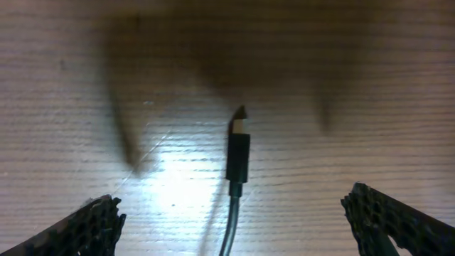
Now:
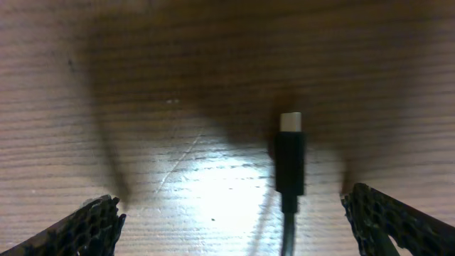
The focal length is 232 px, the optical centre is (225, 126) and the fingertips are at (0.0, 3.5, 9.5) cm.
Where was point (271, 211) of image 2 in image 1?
[222, 199]
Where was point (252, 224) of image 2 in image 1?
[206, 210]
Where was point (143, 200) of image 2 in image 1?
[113, 186]
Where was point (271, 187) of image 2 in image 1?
[224, 178]
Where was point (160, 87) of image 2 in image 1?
[139, 90]
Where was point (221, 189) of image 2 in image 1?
[182, 178]
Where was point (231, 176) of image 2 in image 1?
[191, 167]
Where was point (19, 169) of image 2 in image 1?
out of view
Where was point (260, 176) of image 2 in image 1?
[215, 169]
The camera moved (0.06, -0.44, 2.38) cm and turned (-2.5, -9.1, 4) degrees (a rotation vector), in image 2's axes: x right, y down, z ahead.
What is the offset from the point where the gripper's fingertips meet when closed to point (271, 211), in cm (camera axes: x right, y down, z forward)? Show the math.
In image 1: (222, 199)
Lens distortion: small
With the camera's turn undone = (222, 199) rotated by (2.5, 9.1, -4) degrees = (264, 188)
Parallax in y = 188 - 211 = -23 px
Pixels from centre = 188 - 126 = 62 px
Depth = (focal length × move down - pixels from centre × move ahead) / parallax = (232 × (-0.44) - 62 × 2.38) / (-23) = (-102.08 - 147.56) / (-23) = -249.64 / (-23) = 10.9 cm
Right of the camera = (x - centre x) × depth / focal length = (271 - 225) × 10.9 / 232 = 2.2 cm
Down from the camera = (y - centre y) × depth / focal length = (211 - 126) × 10.9 / 232 = 4.0 cm
From the fingertips = (right, down, depth) - fingertips = (2.2, 4.0, 10.9) - (0.0, 3.5, 9.5) = (2.2, 0.5, 1.4) cm
Between the fingers? maybe
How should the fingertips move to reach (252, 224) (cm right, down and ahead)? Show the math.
In image 1: (206, 210)
Lens distortion: small
With the camera's turn undone = (206, 210) rotated by (2.5, 9.1, -4) degrees = (248, 199)
Parallax in y = 199 - 224 = -25 px
Pixels from centre = 199 - 126 = 73 px
Depth = (focal length × move down - pixels from centre × move ahead) / parallax = (232 × (-0.44) - 73 × 2.38) / (-25) = (-102.08 - 173.74) / (-25) = -275.82 / (-25) = 11.0 cm
Right of the camera = (x - centre x) × depth / focal length = (252 - 225) × 11.0 / 232 = 1.3 cm
Down from the camera = (y - centre y) × depth / focal length = (224 - 126) × 11.0 / 232 = 4.6 cm
From the fingertips = (right, down, depth) - fingertips = (1.3, 4.6, 11.0) - (0.0, 3.5, 9.5) = (1.3, 1.1, 1.5) cm
Between the fingers? maybe
